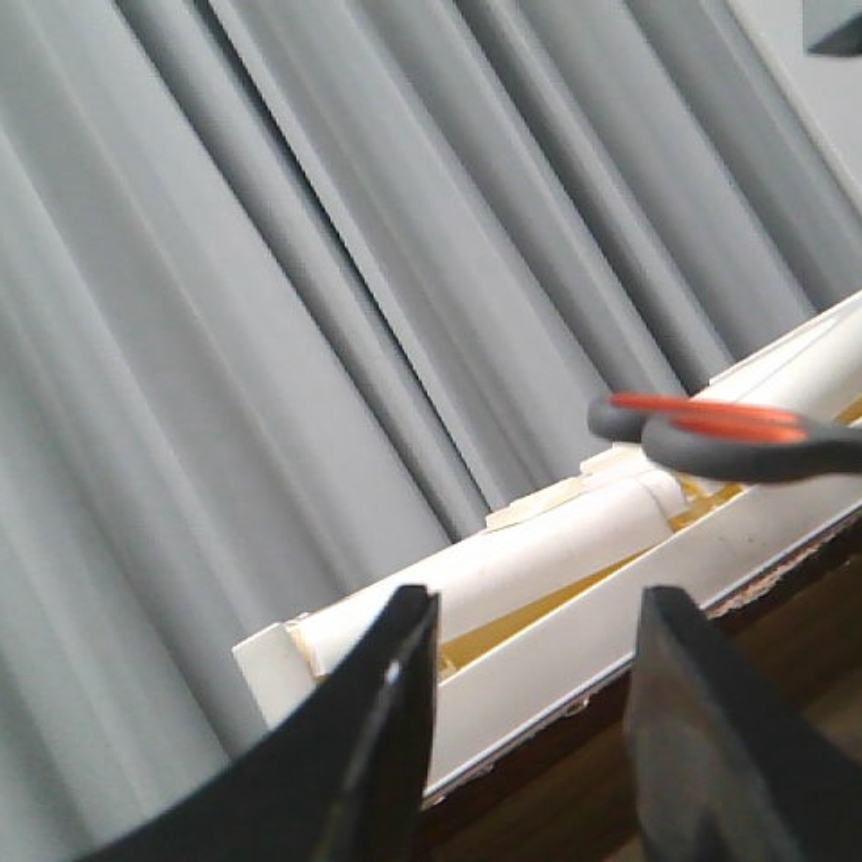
(1) Looking down the gripper's axis, how far ahead of the tips is the scissors at (753, 444)?
Solution: 11.2cm
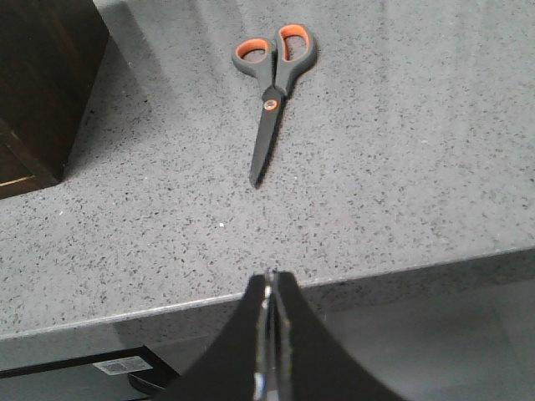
(2) Looking down the gripper's axis, how far ahead of the tips is the scissors at (276, 71)?
Solution: 27.6cm
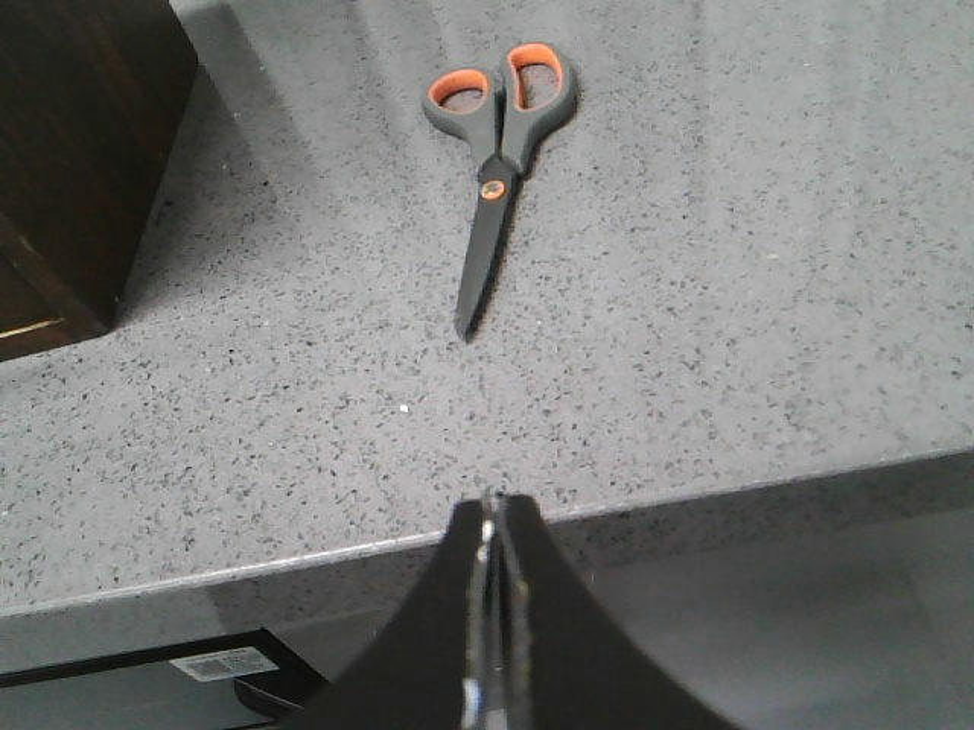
(3) Looking down the gripper's axis, how far ahead of the tips is the scissors at (502, 128)?
Solution: 27.6cm
